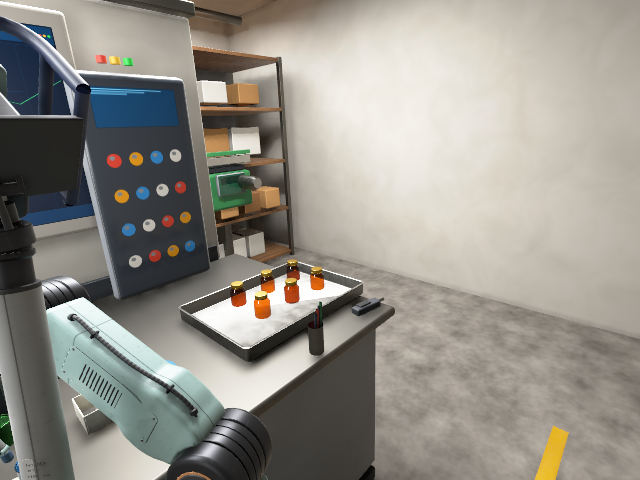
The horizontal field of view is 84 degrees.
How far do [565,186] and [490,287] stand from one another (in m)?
1.06

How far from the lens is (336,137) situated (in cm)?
400.1

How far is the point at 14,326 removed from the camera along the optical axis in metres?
0.41

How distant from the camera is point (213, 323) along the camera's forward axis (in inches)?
54.20

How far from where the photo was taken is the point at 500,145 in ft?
9.51

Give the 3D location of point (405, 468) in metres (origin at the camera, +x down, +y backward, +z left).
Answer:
(1.095, -1.696, -0.410)

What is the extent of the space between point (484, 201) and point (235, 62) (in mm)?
2977

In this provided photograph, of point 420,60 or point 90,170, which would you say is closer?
point 90,170

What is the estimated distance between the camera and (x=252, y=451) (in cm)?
51.1

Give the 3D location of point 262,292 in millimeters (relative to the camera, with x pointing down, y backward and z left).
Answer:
(193, -1299, 211)

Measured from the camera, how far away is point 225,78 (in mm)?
4517

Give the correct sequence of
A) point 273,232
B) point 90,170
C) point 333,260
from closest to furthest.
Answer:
point 90,170, point 333,260, point 273,232

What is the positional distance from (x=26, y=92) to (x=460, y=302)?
3.25 meters

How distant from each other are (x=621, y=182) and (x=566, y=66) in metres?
0.90

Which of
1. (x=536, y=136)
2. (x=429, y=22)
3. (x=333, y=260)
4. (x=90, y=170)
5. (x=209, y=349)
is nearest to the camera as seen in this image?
(x=209, y=349)

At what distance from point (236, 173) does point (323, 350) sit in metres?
2.83

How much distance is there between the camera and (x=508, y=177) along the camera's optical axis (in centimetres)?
291.7

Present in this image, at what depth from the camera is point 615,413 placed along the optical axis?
195.8 cm

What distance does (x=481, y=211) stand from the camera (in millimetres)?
3131

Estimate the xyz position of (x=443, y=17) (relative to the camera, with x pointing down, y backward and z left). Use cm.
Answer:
(-185.2, -294.5, -102.8)

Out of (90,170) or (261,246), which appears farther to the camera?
(261,246)

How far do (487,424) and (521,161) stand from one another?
1989mm
